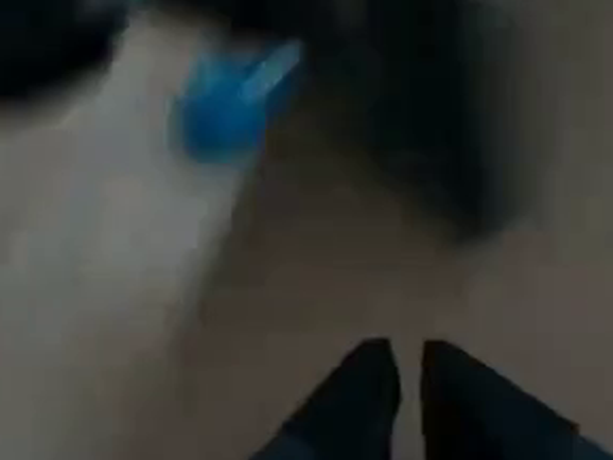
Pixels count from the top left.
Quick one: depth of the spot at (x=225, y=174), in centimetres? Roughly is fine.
The spot at (x=225, y=174) sits about 51 centimetres away.

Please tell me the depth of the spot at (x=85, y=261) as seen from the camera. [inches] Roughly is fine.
Its depth is about 18 inches.

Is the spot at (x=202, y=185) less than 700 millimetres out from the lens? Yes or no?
yes

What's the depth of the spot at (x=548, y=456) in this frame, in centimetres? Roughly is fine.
6 centimetres or so.

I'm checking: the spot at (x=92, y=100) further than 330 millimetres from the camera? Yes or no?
yes

